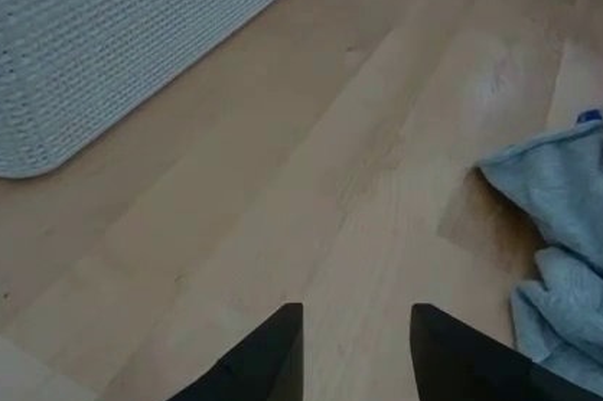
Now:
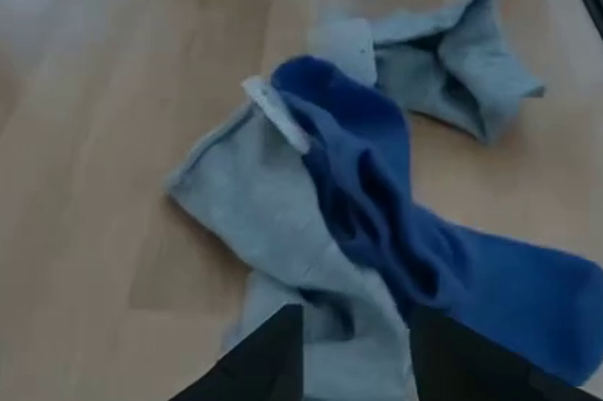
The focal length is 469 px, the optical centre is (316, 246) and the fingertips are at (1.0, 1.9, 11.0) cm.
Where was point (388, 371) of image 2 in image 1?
out of view
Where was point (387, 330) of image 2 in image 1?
out of view
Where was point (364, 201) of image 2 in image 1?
out of view
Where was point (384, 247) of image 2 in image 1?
out of view
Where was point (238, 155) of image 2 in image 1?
[571, 157]
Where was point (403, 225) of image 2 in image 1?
out of view
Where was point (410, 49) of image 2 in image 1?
out of view
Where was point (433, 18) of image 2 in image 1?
out of view
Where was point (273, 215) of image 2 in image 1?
out of view
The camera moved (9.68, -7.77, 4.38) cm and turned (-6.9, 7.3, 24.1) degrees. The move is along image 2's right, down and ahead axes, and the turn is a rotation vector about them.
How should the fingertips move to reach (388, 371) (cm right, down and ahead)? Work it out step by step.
Match in image 1: out of view, so can't triangulate
Estimated depth ≈ 14.6 cm
Right of the camera = (x - centre x) × depth / focal length = (388 - 316) × 14.6 / 469 = 2.2 cm
Down from the camera = (y - centre y) × depth / focal length = (371 - 246) × 14.6 / 469 = 3.9 cm
Offset = (right, down, depth) - fingertips = (2.2, 3.9, 14.6) - (1.0, 1.9, 11.0) = (1.2, 2.0, 3.6) cm
Between the fingers? no
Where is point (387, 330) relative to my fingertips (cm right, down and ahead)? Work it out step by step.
Match in image 1: out of view, so can't triangulate
Estimated depth ≈ 14.8 cm
Right of the camera = (x - centre x) × depth / focal length = (387 - 316) × 14.8 / 469 = 2.2 cm
Down from the camera = (y - centre y) × depth / focal length = (330 - 246) × 14.8 / 469 = 2.7 cm
Offset = (right, down, depth) - fingertips = (2.2, 2.7, 14.8) - (1.0, 1.9, 11.0) = (1.2, 0.8, 3.8) cm
Between the fingers? no
